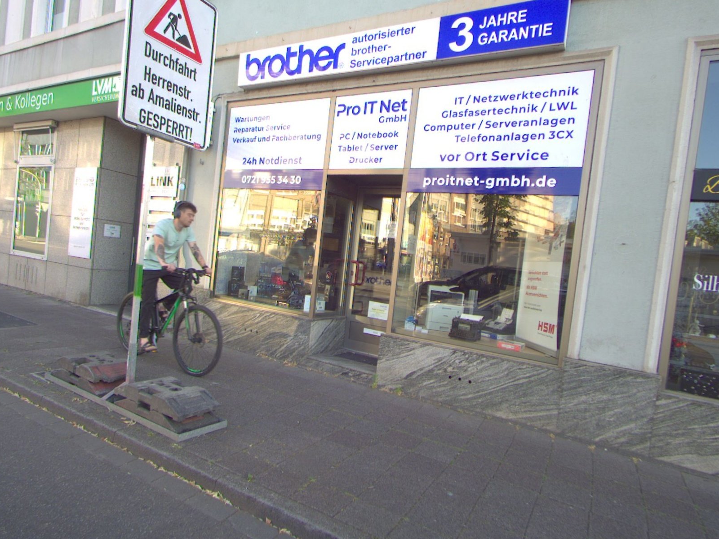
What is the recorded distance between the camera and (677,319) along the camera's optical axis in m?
3.77

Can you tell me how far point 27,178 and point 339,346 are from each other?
800cm

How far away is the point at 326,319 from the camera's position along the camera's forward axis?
5.70 metres

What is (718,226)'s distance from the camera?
328 inches

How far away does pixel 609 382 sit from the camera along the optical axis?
12.7ft

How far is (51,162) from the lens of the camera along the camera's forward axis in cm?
833

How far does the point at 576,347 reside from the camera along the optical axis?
4.09 meters

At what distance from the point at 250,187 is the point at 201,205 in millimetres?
970

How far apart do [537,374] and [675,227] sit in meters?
1.64

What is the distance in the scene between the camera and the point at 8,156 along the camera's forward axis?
30.3 ft

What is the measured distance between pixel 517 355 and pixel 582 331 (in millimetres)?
629

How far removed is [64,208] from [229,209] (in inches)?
157

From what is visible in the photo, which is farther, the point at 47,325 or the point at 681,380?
the point at 47,325

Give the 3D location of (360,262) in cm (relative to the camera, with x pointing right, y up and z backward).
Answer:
(1, 8, -615)

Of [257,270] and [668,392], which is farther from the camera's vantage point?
[257,270]

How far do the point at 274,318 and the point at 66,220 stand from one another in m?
5.24

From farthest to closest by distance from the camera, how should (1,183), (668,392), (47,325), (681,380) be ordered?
(1,183), (47,325), (681,380), (668,392)

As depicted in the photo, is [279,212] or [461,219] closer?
[279,212]

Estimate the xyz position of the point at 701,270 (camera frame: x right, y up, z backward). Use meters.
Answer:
(3.45, -0.01, -4.61)

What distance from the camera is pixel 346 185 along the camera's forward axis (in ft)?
19.2

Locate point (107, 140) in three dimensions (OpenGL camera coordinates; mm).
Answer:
(-4452, 2193, -7722)

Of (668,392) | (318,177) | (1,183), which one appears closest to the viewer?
(668,392)

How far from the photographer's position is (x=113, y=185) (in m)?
7.87
